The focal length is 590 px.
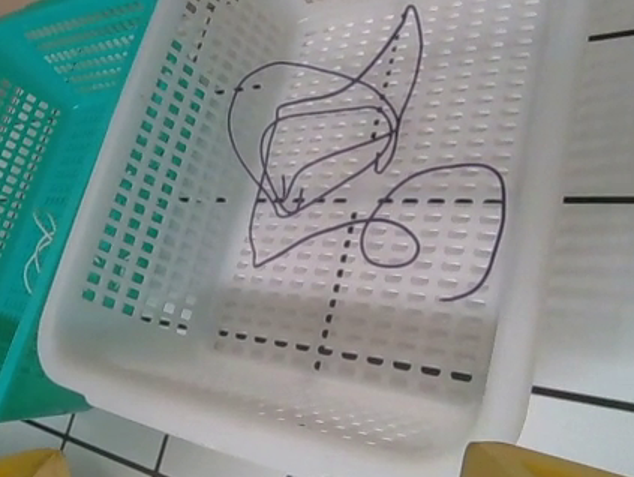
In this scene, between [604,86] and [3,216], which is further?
[3,216]

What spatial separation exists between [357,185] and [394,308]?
8.8 cm

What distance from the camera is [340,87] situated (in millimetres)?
425

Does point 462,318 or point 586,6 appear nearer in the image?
point 586,6

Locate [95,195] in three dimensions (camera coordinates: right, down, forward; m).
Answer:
(-0.135, -0.026, 0.350)

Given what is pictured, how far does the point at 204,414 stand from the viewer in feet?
0.813

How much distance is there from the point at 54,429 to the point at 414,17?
404mm

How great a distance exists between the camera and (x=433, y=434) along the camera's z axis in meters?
0.303

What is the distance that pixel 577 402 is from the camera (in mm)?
281

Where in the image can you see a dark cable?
(349, 147)

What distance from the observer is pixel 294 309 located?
0.370 metres

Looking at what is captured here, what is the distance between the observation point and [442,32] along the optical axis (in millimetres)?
401

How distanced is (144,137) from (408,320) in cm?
20.0

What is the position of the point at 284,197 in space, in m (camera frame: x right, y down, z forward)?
(-0.023, -0.028, 0.409)

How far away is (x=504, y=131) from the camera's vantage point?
0.350m

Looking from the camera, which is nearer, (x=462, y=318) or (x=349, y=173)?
(x=462, y=318)

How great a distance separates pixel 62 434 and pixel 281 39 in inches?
13.64

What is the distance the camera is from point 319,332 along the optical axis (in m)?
0.355
